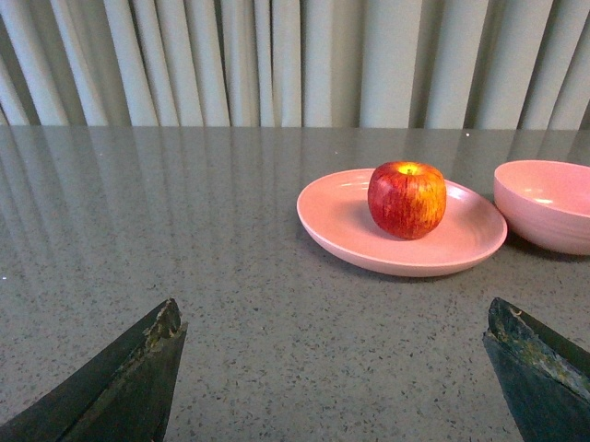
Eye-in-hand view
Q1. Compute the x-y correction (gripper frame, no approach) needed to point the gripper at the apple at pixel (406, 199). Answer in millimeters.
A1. 86 millimeters to the right, 67 millimeters down.

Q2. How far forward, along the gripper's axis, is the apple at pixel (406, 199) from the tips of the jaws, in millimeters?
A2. 204 millimeters.

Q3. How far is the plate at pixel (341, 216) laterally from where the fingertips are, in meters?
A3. 0.040 meters to the right.

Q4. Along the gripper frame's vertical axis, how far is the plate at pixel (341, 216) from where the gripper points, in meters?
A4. 0.113 meters down.

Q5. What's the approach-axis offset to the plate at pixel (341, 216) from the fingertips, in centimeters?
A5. 25.8 centimeters.

